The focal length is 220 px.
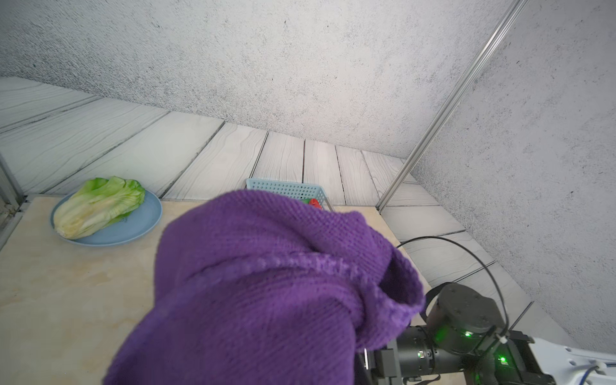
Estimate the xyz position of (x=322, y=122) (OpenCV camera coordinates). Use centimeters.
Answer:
(3.2, -23.7, 70.3)

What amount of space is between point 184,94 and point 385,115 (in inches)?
24.44

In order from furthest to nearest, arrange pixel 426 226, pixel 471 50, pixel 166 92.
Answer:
1. pixel 426 226
2. pixel 471 50
3. pixel 166 92

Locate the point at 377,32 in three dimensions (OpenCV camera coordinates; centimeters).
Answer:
(16.8, -41.3, 56.5)

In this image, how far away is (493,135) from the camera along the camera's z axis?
69.6cm

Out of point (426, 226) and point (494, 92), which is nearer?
point (494, 92)

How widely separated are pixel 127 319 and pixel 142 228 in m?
0.19

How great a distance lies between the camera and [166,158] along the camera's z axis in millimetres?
559

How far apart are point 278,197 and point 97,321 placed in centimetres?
52.7

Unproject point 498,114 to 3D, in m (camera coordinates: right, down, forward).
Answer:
(0.588, -0.256, 0.684)

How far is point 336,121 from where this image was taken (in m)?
0.72

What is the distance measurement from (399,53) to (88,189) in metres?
0.86

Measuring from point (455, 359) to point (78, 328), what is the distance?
23.13 inches

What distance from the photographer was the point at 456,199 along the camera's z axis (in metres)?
0.81

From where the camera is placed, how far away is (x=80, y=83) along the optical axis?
1.345 ft

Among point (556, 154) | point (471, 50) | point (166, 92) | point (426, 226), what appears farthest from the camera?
point (426, 226)

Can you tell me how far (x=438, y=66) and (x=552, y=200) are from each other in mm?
487

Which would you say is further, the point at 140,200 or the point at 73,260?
the point at 140,200

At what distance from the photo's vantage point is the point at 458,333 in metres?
0.23

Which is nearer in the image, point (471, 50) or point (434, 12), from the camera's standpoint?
point (434, 12)

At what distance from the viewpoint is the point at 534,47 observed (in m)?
0.60

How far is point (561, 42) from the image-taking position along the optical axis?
1.831ft

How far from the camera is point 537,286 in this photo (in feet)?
2.04
